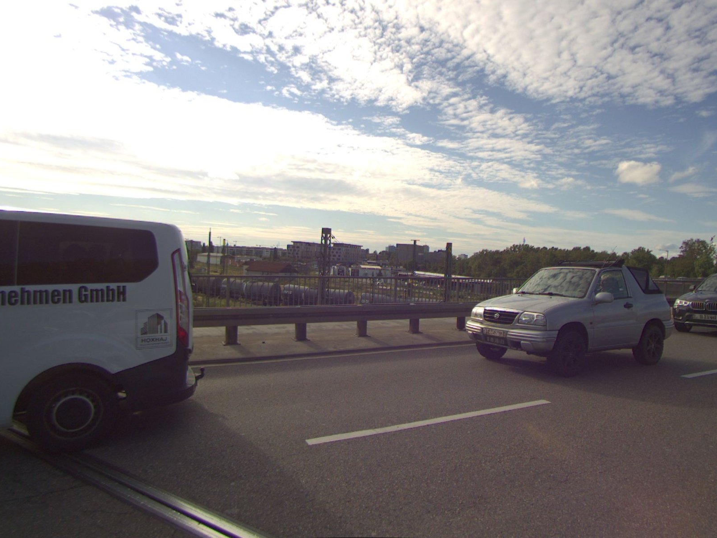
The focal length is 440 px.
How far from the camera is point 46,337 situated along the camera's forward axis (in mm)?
3526

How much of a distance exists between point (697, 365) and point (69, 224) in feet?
29.0

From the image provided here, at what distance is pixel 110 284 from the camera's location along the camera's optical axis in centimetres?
376

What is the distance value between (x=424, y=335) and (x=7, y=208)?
739 cm

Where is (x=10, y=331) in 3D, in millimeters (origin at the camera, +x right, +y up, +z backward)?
(-2667, -460, -3409)

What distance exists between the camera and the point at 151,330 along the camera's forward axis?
12.8 feet

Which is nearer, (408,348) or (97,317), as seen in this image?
(97,317)

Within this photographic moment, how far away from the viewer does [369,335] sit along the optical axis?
9.04m

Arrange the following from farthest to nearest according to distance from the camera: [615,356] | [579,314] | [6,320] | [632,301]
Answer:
[615,356] > [632,301] > [579,314] > [6,320]

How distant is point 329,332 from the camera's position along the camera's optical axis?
9.09 m

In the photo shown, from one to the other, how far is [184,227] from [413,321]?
255 inches

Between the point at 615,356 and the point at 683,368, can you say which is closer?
the point at 683,368

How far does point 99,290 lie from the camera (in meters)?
3.75

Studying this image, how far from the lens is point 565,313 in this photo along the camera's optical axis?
6446 mm

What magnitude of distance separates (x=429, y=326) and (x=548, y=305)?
4146 millimetres

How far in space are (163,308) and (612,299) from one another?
667 cm

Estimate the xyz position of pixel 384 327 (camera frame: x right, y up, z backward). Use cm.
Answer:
(59, -125, -973)

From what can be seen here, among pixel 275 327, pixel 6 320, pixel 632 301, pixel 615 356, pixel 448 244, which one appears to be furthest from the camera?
pixel 448 244

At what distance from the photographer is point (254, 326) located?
9.35 metres

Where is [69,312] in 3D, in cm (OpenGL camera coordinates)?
(-234, -34, -361)

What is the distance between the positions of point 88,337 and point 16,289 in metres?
0.61

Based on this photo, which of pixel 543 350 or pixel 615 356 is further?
pixel 615 356

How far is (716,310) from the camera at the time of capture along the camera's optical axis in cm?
1119
